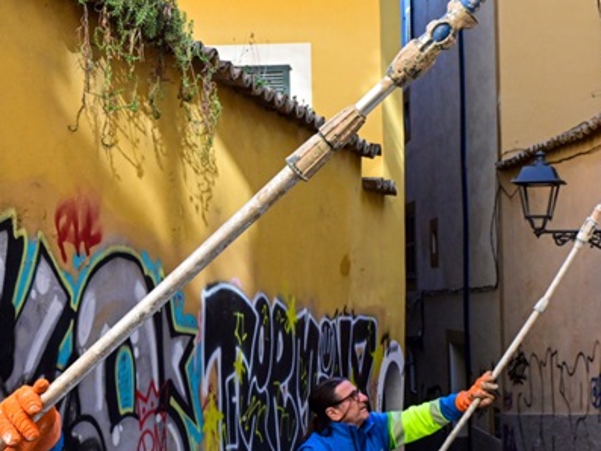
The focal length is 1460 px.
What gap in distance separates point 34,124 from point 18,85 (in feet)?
0.78

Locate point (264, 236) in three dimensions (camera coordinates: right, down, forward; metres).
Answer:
(-0.27, 0.08, 10.74)

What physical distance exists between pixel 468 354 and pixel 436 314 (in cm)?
177

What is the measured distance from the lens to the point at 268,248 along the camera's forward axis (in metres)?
10.8

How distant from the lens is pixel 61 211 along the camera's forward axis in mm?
7316

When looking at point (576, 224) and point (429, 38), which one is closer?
point (429, 38)

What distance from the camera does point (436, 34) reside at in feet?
12.1

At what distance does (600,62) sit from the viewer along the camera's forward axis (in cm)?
1709

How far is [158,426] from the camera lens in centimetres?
854

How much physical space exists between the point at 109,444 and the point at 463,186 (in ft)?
41.3

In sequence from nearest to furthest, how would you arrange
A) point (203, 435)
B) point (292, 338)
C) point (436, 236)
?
point (203, 435) < point (292, 338) < point (436, 236)

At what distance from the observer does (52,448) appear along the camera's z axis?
3810 millimetres

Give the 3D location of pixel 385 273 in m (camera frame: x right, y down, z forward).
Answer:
(0.80, 0.46, 14.26)

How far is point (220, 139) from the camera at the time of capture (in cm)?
978

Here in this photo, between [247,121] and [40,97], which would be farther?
[247,121]

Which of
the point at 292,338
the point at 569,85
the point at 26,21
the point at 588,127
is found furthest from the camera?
the point at 569,85

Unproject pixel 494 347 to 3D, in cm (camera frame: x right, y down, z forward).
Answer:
(236, 151, 1840)

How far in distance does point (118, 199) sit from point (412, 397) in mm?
14220

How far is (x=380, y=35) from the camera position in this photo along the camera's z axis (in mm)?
14518

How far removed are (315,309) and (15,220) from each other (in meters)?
5.45

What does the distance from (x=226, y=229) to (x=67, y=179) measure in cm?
402

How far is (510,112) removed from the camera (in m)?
18.0
